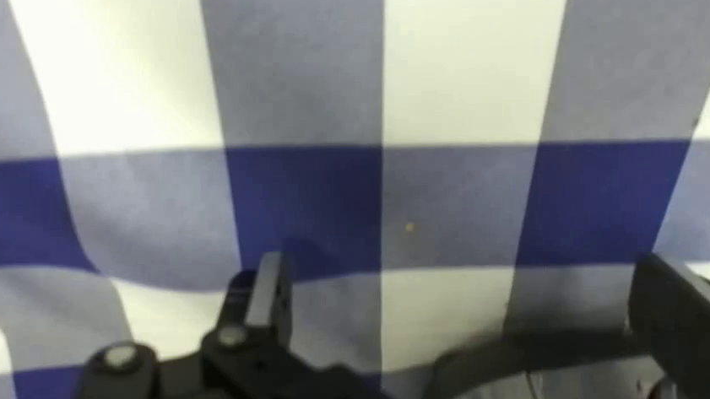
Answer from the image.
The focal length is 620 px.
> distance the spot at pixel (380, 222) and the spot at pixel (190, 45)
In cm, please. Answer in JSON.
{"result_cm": 6.5}
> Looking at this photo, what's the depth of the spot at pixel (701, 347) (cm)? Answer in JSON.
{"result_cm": 13.2}
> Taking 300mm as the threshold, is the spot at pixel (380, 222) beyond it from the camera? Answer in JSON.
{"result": false}
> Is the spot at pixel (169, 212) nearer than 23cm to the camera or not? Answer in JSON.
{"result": true}
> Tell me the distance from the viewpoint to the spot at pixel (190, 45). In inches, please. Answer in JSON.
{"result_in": 5.3}
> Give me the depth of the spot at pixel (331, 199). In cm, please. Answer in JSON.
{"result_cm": 15.9}
